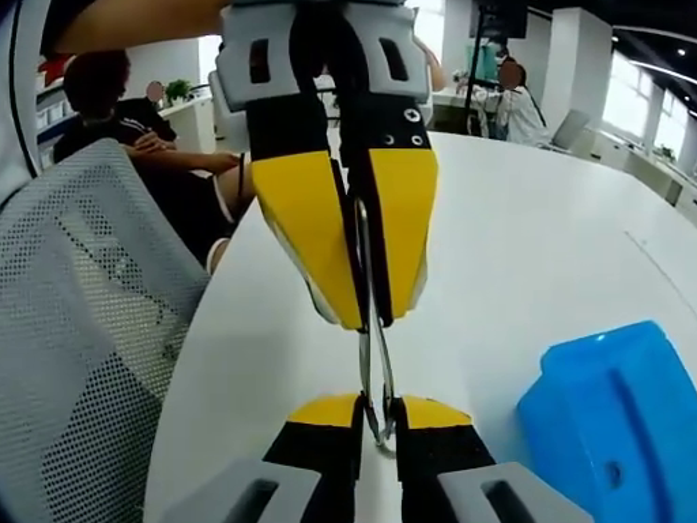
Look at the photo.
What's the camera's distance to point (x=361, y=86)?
8.0 cm.
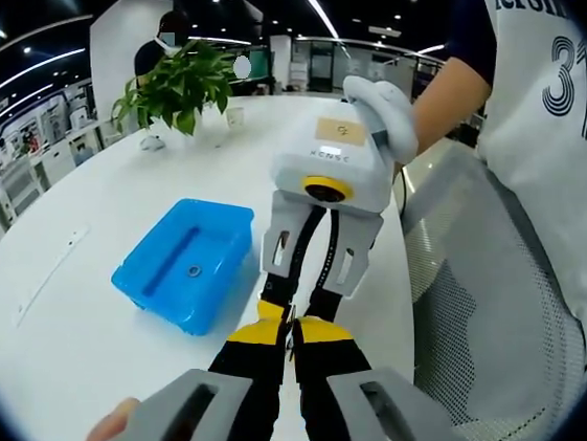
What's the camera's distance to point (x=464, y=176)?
25.8 cm.
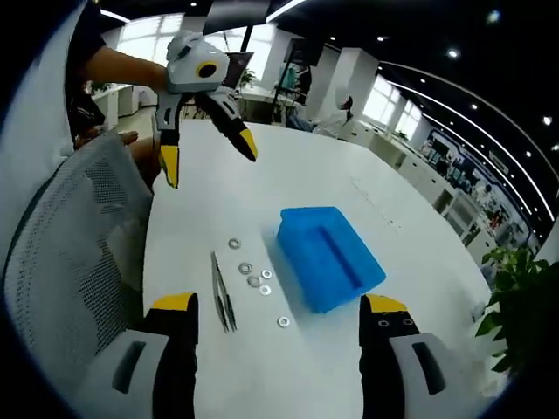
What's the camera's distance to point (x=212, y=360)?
14.4 cm.
